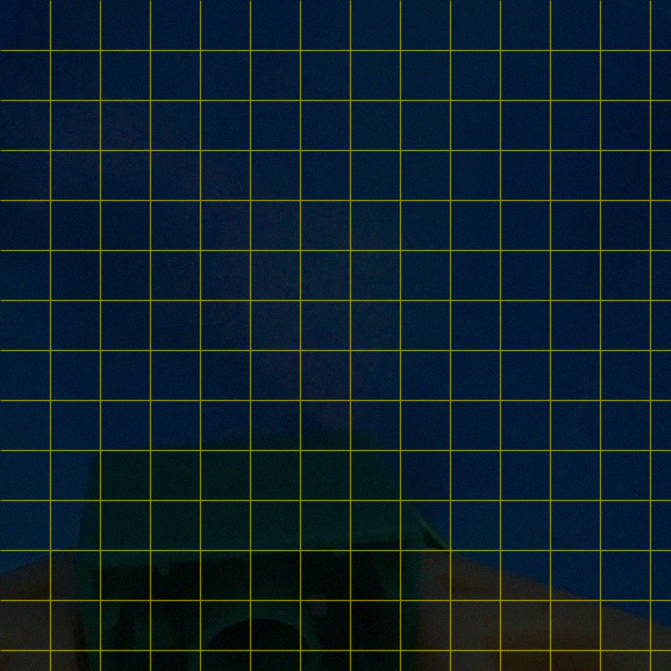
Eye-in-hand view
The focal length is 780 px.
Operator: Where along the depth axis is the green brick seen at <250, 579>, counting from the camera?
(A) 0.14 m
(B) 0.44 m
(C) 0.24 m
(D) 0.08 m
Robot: D
